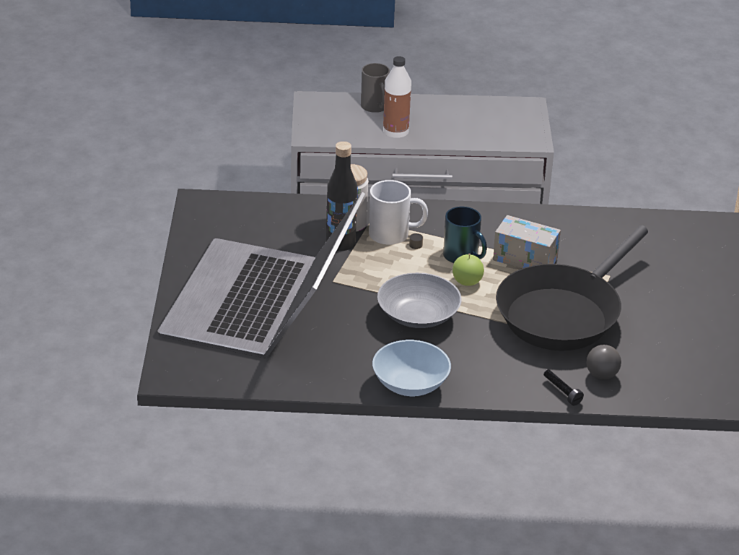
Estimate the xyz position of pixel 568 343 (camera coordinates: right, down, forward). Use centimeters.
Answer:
(37.1, 12.3, 356.4)

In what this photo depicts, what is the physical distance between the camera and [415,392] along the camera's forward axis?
11.250 ft

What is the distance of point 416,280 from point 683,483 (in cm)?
118.0

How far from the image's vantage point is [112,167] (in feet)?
18.292

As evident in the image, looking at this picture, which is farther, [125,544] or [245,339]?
[125,544]

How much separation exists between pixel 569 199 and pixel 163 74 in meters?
1.387

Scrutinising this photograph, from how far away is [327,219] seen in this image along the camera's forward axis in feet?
12.505

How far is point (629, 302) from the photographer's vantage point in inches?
146.67

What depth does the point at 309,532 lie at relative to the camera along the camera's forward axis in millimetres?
4382

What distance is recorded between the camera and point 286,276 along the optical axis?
373.7 centimetres

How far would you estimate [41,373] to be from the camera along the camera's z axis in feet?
15.777

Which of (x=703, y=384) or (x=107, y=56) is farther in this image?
(x=107, y=56)

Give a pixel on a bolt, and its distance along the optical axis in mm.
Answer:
(566,389), 3474 mm

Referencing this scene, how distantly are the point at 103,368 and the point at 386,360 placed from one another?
149.5 cm

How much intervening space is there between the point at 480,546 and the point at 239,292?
1026 millimetres

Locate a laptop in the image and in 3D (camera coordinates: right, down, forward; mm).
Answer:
(248, 294), at (-234, 33, 3686)

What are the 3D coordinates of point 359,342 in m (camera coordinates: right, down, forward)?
(-0.020, 0.122, 3.599)

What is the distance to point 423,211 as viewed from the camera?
3839mm
